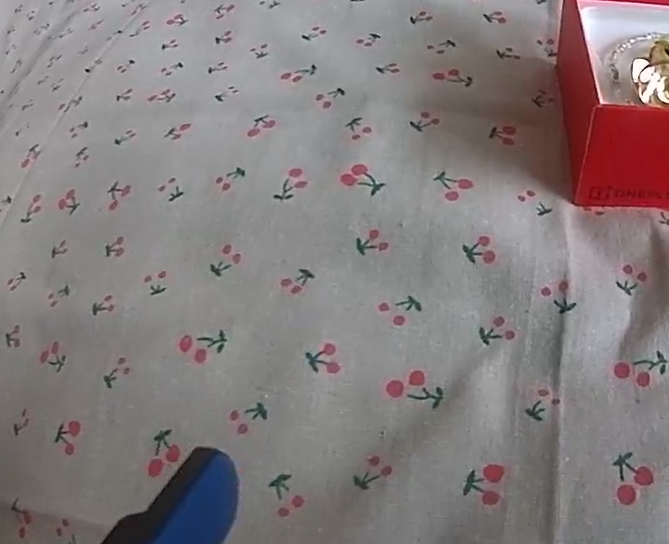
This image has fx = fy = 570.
> How far back from the lens is point x=470, y=212, in cm?
21
> What is the direct line distance between point x=414, y=146 and point x=579, y=197, in cm?
7
> Looking at this photo, would you say point x=405, y=306 is nearer to the camera than point x=414, y=146? (yes/no)
yes
> distance from camera to point x=252, y=196, in cm?
24
> If you measured straight from point x=19, y=476 to point x=470, y=212 with a ruler, what would you get, in cm?
21
